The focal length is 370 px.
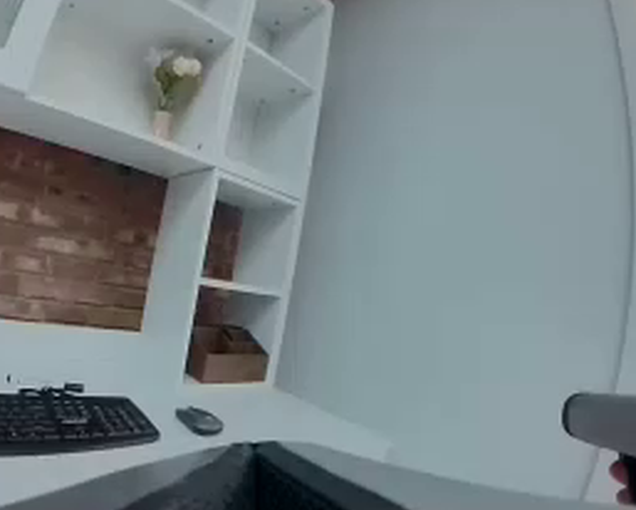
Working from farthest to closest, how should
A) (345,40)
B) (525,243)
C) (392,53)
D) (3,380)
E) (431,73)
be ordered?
1. (345,40)
2. (392,53)
3. (431,73)
4. (525,243)
5. (3,380)

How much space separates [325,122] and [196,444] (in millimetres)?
1285

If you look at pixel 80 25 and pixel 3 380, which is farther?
pixel 80 25

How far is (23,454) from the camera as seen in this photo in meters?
0.334

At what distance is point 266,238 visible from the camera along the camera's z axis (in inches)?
41.21

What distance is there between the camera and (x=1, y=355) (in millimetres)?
625

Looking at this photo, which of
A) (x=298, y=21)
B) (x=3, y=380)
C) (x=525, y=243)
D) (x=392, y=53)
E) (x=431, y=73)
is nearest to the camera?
(x=3, y=380)

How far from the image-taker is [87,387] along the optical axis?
2.031 ft

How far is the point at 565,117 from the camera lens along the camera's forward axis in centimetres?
96.1

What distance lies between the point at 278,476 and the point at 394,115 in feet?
4.426

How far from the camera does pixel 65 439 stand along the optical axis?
388 mm

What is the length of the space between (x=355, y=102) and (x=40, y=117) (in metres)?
1.119

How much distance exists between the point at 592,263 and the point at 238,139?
3.427ft

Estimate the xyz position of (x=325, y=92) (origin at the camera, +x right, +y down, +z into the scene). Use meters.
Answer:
(0.045, -0.676, 1.507)

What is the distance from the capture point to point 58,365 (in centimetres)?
69.0

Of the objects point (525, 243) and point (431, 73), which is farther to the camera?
point (431, 73)

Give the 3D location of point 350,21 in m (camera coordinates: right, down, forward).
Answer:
(0.168, -1.011, 1.495)

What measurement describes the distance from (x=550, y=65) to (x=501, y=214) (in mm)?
482

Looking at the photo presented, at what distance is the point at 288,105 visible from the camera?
1.091m

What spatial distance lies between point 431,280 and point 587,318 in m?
0.432

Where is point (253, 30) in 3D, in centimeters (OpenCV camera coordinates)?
(-19.4, -76.1, 114.6)

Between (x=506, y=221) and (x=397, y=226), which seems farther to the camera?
(x=397, y=226)

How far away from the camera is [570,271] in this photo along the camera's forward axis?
0.904m
